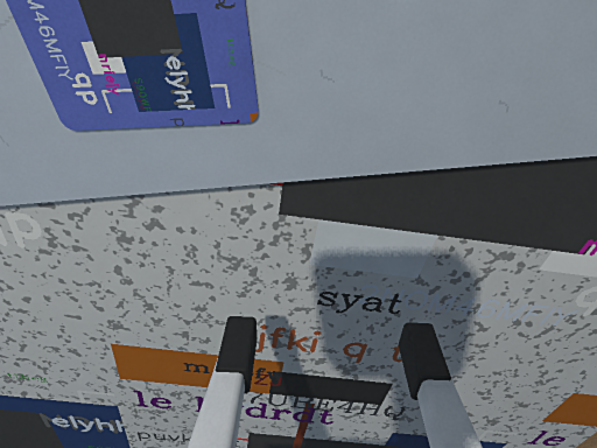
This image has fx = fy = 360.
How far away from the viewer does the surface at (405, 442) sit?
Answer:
0.211 metres
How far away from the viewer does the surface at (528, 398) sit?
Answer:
0.179 metres
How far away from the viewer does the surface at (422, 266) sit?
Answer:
0.129 metres
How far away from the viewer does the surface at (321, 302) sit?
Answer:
0.142 metres
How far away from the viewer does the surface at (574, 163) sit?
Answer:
0.105 metres
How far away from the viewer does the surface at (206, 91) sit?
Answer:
0.092 metres
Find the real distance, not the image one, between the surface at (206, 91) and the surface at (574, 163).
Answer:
0.106 metres
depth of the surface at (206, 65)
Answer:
0.088 metres
